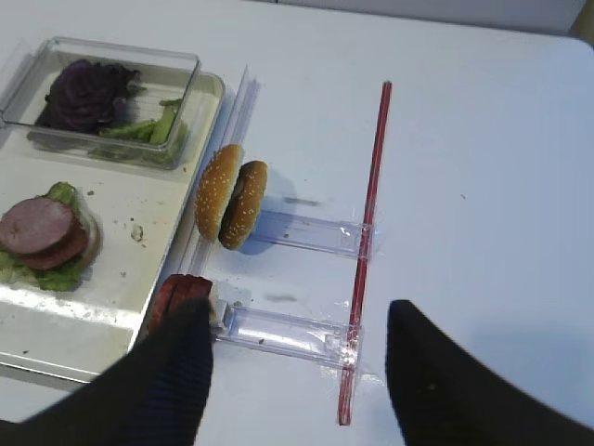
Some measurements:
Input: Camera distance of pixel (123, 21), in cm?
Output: 63.7 cm
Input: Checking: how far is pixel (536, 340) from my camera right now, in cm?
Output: 42.5 cm
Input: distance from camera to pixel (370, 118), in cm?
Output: 55.3 cm
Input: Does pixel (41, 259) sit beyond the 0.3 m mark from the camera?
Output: yes
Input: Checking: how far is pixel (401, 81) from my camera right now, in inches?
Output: 22.9 in
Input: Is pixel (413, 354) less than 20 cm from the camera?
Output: yes
